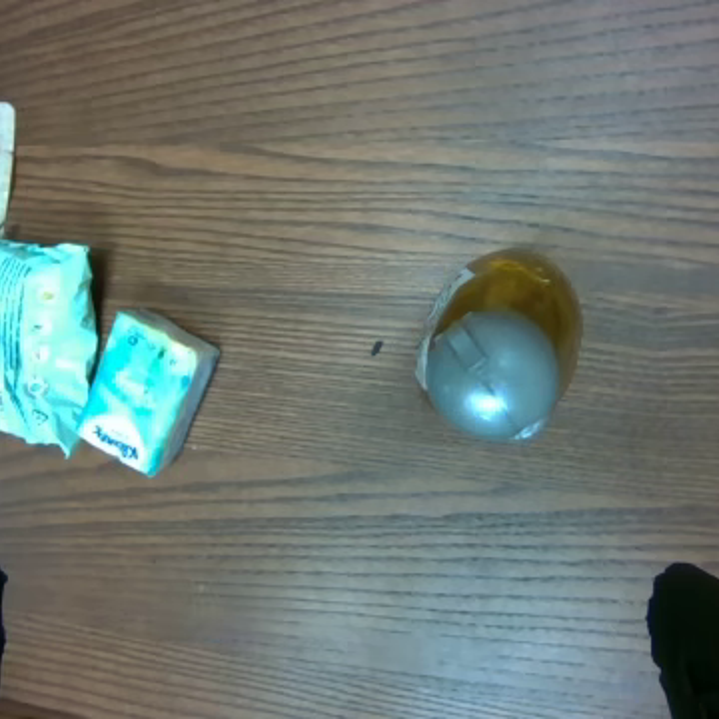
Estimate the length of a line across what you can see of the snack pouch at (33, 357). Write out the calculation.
Real size ≈ 10.9 cm
Edge pixels: (33, 246), (33, 442)
Size in the image = 442 - 246 = 196 px
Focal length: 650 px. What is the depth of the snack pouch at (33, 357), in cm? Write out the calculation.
Distance from the camera = focal length × real size / size in the image = 650 × 10.9 / 196 = 36.1 cm
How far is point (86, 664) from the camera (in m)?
0.40
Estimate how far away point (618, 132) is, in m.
0.28
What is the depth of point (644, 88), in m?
0.28
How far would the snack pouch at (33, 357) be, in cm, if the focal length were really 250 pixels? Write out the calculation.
Distance from the camera = focal length × real size / size in the image = 250 × 10.9 / 196 = 13.9 cm
